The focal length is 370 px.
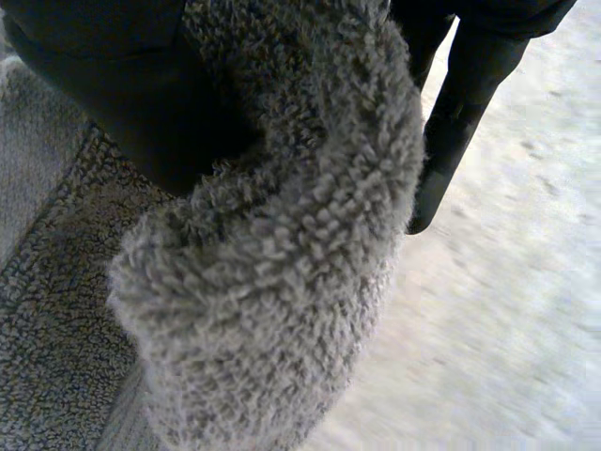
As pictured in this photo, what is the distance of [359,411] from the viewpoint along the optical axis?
1.548 ft

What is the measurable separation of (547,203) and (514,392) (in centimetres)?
29.8

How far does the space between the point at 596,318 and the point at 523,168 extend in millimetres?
252

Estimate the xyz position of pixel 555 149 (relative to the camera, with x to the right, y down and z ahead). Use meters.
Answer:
(0.438, -0.123, 0.622)

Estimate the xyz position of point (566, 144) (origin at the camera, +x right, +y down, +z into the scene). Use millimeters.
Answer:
(463, -134, 629)

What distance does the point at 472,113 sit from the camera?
32.0cm

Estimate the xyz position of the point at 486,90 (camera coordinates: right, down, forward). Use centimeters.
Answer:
(15.9, -11.1, 30.8)

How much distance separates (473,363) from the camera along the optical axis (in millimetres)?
508

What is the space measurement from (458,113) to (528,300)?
365 mm

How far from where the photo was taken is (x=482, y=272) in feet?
1.786

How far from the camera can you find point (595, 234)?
589 mm

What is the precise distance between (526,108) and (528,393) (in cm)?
46.0

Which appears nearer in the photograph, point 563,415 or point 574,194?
point 563,415

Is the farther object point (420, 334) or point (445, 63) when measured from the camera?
point (445, 63)

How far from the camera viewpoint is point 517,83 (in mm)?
648

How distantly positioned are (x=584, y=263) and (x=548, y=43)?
413 mm

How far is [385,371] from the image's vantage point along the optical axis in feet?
1.604

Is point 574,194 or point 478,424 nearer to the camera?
point 478,424

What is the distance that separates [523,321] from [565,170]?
10.77 inches

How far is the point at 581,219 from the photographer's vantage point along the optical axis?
0.593m

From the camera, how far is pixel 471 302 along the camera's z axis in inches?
20.87
